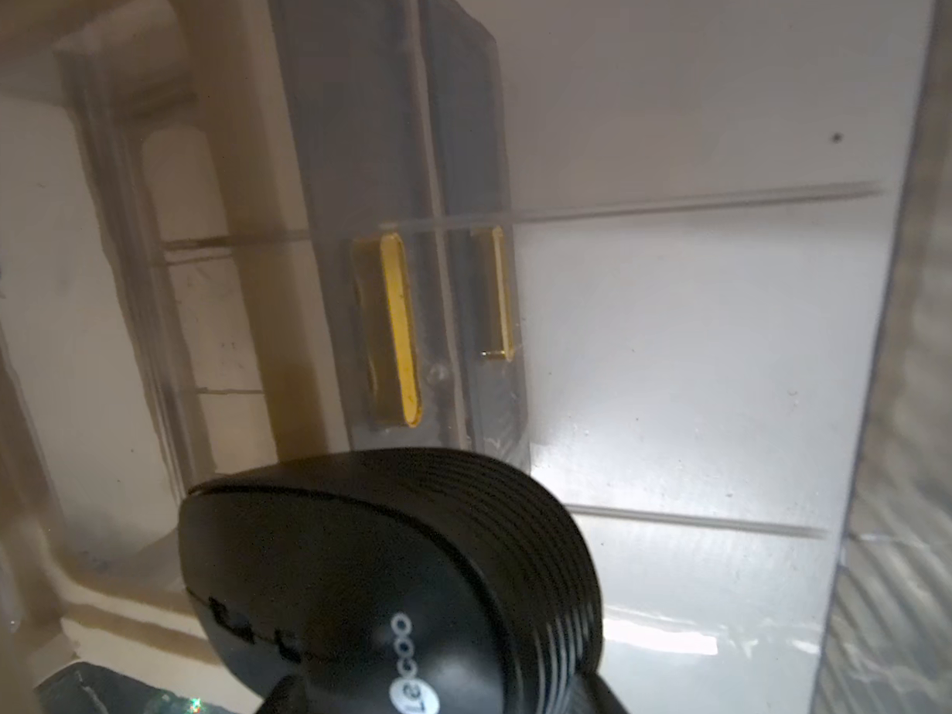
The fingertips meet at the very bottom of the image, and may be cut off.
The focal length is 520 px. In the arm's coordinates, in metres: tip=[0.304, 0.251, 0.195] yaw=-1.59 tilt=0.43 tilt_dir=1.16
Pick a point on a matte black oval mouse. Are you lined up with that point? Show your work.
Matte black oval mouse: pixel (386, 593)
Spot straight below the gripper: (449, 678)
Error right in the image ≈ -0.015 m
Error up in the image ≈ 0.013 m
Image right, in the arm's axes = (cos(yaw), sin(yaw)) = (cos(-1.59), sin(-1.59)) = (-0.019, -1.000)
Image up, in the arm's axes = (-sin(yaw), cos(yaw)) = (1.000, -0.019)
Move = error right × image right + error up × image up = -0.015 × (-0.019, -1.000) + 0.013 × (1.000, -0.019) = (0.013, 0.015) m
Goal = tip + move = (0.304, 0.251) + (0.013, 0.015) = (0.317, 0.266) m
Distance to move = √(0.013² + 0.015²) = 0.01985 m
Lined up (within 0.02 m)? 0.01985 < 0.02, so yes
